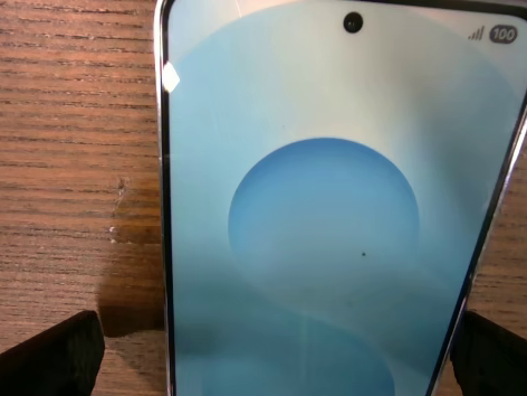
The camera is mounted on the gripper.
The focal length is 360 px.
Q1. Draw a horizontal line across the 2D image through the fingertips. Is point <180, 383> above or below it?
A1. below

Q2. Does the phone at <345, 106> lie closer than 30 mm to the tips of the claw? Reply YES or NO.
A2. NO

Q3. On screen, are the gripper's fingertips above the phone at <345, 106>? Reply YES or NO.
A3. NO

